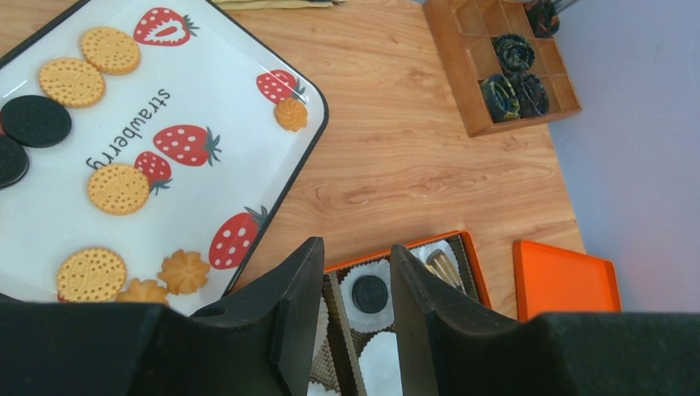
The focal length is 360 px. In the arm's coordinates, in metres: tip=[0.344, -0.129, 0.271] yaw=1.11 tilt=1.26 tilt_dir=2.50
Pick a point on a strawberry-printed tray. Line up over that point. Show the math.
Strawberry-printed tray: pixel (181, 121)
Going straight down, the gripper lands at: (229, 290)
Error right in the image ≈ -0.073 m
Error up in the image ≈ 0.168 m
Image right, in the arm's axes = (cos(yaw), sin(yaw)) = (cos(1.11), sin(1.11)) = (0.445, 0.896)
Image up, in the arm's axes = (-sin(yaw), cos(yaw)) = (-0.896, 0.445)
Move = error right × image right + error up × image up = -0.073 × (0.445, 0.896) + 0.168 × (-0.896, 0.445) = (-0.183, 0.009) m
Target = tip + move = (0.344, -0.129) + (-0.183, 0.009) = (0.161, -0.120) m
Length of the move = √((-0.183)² + 0.009²) = 0.183 m
Already lined up (within 0.02 m)? 0.183 ≥ 0.02, so no
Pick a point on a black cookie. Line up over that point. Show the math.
Black cookie: pixel (37, 124)
Going straight down, the gripper lands at: (229, 290)
Error right in the image ≈ -0.181 m
Error up in the image ≈ 0.126 m
Image right, in the arm's axes = (cos(yaw), sin(yaw)) = (cos(1.11), sin(1.11)) = (0.445, 0.896)
Image up, in the arm's axes = (-sin(yaw), cos(yaw)) = (-0.896, 0.445)
Move = error right × image right + error up × image up = -0.181 × (0.445, 0.896) + 0.126 × (-0.896, 0.445) = (-0.193, -0.106) m
Target = tip + move = (0.344, -0.129) + (-0.193, -0.106) = (0.151, -0.235) m
Length of the move = √((-0.193)² + (-0.106)²) = 0.220 m
Already lined up (within 0.02 m)? 0.220 ≥ 0.02, so no
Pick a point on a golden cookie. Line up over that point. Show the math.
Golden cookie: pixel (71, 82)
Going straight down, the gripper lands at: (229, 290)
Error right in the image ≈ -0.169 m
Error up in the image ≈ 0.173 m
Image right, in the arm's axes = (cos(yaw), sin(yaw)) = (cos(1.11), sin(1.11)) = (0.445, 0.896)
Image up, in the arm's axes = (-sin(yaw), cos(yaw)) = (-0.896, 0.445)
Move = error right × image right + error up × image up = -0.169 × (0.445, 0.896) + 0.173 × (-0.896, 0.445) = (-0.230, -0.074) m
Target = tip + move = (0.344, -0.129) + (-0.230, -0.074) = (0.114, -0.203) m
Length of the move = √((-0.230)² + (-0.074)²) = 0.242 m
Already lined up (within 0.02 m)? 0.242 ≥ 0.02, so no
